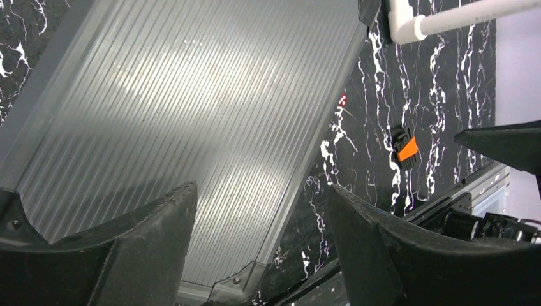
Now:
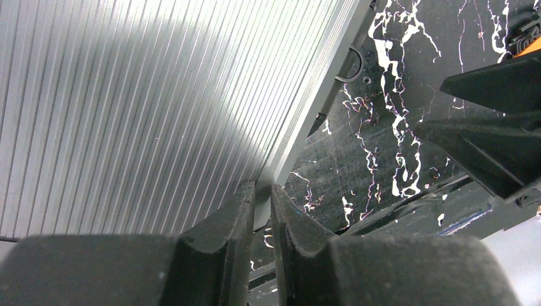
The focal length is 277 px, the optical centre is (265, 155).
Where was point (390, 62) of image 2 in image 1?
[328, 154]
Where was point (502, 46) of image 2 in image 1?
[390, 146]
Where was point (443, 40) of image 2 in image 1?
[357, 142]
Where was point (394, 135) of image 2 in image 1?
hidden
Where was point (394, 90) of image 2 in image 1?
[332, 172]
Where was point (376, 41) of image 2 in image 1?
[319, 141]
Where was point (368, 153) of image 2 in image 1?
[318, 216]
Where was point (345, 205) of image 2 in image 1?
[304, 258]
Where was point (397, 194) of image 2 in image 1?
hidden
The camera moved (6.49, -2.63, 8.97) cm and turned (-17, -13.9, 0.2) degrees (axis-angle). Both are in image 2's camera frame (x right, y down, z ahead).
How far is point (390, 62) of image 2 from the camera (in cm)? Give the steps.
In image 1: (328, 154)
Lens distortion: small
Without the rotation = (328, 154) rotated by (17, 13.9, -0.2) degrees = (410, 64)
Disparity in x = 410 − 390 = 20 px
Pixels from centre = 410 − 265 = 145 px
Depth = (focal length × move right − pixels from centre × move ahead) ÷ disparity = (277 × 6.49 − 145 × 8.97) ÷ 20 = (1797.73 − 1300.65) ÷ 20 = 497.08 ÷ 20 = 24.9 cm
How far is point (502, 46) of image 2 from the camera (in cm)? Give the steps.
In image 1: (390, 146)
Lens distortion: small
Without the rotation = (390, 146) rotated by (17, 13.9, -0.2) degrees = (495, 50)
Disparity in x = 495 − 502 = -7 px, too small to triangulate
Estimated depth ≈ 28.6 cm
